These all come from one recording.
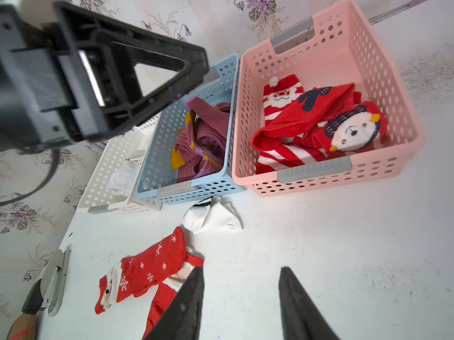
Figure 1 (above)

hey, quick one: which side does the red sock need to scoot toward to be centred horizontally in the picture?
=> Right
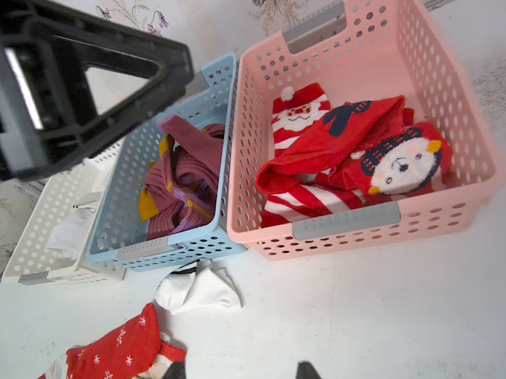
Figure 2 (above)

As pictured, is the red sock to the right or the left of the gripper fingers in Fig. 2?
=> Left
